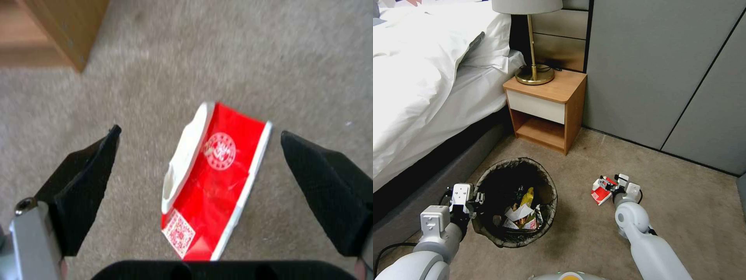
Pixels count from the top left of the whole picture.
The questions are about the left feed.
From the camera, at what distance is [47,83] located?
37.5 cm

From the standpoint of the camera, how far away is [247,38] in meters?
0.29

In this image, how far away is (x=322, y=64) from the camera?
9.69 inches

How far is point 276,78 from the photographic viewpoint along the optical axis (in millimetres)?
256

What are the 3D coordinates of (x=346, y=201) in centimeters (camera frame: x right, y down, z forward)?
(6.3, 1.8, 7.4)

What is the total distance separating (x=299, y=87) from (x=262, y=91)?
0.05 m

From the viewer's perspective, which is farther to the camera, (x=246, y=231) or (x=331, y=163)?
(x=246, y=231)

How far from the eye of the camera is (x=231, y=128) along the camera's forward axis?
24.8 centimetres

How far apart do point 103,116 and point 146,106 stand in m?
0.08

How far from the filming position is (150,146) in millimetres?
269

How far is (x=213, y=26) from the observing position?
31.6 cm

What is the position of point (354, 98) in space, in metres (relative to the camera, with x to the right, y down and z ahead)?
(0.200, -0.038, 0.222)

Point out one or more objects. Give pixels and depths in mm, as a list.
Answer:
- red-and-white carton (212, 182): 233 mm

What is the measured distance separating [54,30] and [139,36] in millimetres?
140

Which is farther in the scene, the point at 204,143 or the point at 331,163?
the point at 204,143

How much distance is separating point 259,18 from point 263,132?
6.10 inches

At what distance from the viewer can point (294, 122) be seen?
9.06 inches

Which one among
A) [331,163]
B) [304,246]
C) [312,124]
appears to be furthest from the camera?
[312,124]
